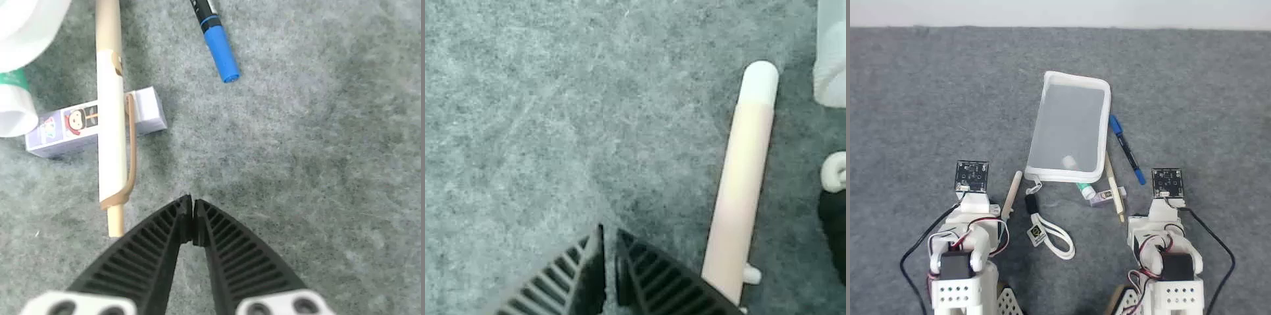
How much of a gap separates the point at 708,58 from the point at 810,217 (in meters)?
0.070

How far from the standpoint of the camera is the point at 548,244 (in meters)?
0.175

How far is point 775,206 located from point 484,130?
0.112 metres

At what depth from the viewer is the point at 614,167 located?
180 mm

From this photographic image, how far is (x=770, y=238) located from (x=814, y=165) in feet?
0.102

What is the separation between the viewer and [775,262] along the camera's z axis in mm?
165

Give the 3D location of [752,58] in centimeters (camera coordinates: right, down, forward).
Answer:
(4.5, -3.8, 18.6)

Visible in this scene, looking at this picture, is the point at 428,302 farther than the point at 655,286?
Yes

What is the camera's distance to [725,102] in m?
0.182

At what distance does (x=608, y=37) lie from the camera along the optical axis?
19.4 centimetres

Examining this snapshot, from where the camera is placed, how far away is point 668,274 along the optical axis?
115 mm

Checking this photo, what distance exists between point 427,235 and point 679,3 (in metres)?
0.129

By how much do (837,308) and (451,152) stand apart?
14.9 centimetres

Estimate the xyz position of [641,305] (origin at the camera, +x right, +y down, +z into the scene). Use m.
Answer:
(0.001, 0.032, 0.104)

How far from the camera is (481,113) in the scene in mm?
191

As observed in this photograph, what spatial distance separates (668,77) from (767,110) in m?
0.041

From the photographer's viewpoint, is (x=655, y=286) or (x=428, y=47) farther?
(x=428, y=47)

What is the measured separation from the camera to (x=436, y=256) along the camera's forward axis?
0.177 meters

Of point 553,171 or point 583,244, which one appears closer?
point 583,244

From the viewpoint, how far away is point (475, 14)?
0.202 m

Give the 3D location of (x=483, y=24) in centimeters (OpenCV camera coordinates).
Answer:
(-6.0, -5.3, 20.1)
